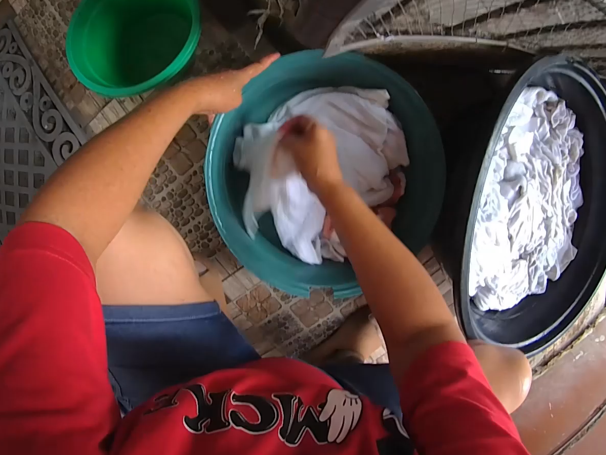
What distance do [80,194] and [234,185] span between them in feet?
1.067

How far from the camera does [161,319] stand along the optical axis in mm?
277

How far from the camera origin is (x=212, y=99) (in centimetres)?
30.9

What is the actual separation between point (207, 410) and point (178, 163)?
1.402ft

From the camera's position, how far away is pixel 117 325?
0.251 m

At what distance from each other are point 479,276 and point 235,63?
588 millimetres

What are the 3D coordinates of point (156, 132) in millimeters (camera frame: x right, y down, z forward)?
(-128, -85, 249)

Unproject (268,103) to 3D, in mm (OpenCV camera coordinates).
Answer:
(-53, -202, 486)

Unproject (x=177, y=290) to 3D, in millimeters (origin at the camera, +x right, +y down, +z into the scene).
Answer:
(-123, 63, 292)

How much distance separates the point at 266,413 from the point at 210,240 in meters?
0.406

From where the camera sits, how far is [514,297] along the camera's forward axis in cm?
56.8

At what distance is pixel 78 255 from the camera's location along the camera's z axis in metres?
0.171

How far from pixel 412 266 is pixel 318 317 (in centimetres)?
37.8

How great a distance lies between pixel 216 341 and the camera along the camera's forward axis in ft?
1.096

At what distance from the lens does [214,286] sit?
565 mm

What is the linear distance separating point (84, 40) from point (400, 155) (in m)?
0.542

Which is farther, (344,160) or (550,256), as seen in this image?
(550,256)

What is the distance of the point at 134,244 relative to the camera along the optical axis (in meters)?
0.264

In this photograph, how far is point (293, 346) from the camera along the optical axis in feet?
2.163
